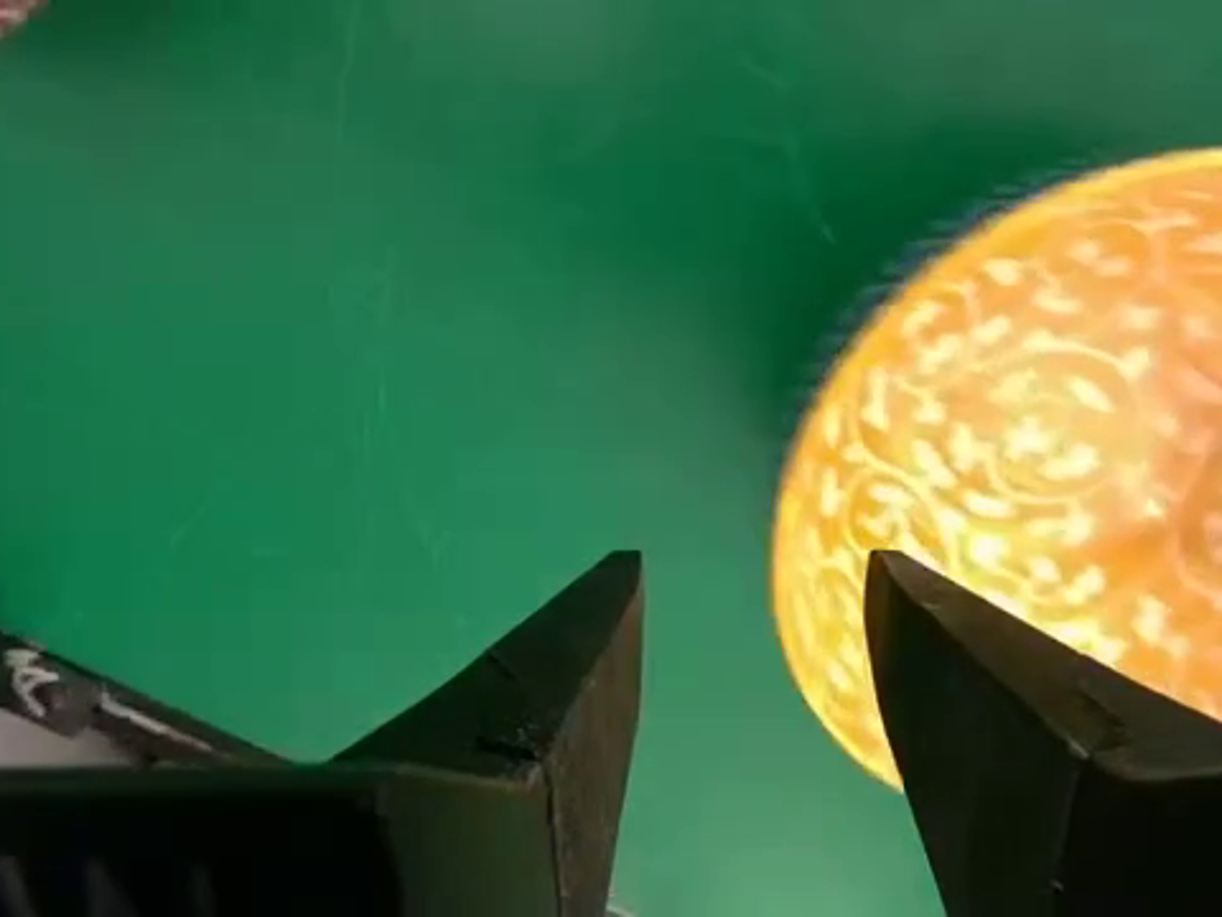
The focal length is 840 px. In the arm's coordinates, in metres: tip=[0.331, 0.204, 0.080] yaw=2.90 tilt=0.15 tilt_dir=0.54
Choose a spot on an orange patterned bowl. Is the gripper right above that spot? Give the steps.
Orange patterned bowl: pixel (1162, 416)
Where the gripper would land: (785, 399)
Error right in the image ≈ 0.069 m
Error up in the image ≈ 0.005 m (as if seen from straight overhead; perspective puts the point's pixel below the landing spot)
Image right, in the arm's axes = (cos(yaw), sin(yaw)) = (cos(2.90), sin(2.90)) = (-0.971, 0.239)
Image up, in the arm's axes = (-sin(yaw), cos(yaw)) = (-0.239, -0.971)
Move = error right · image right + error up · image up = 0.069 · (-0.971, 0.239) + 0.005 · (-0.239, -0.971) = (-0.068, 0.012) m
Target = tip + move = (0.331, 0.204) + (-0.068, 0.012) = (0.263, 0.216) m
Length of the move = √((-0.068)² + 0.012²) = 0.069 m
Lined up (within 0.02 m)? 0.069 ≥ 0.02, so no
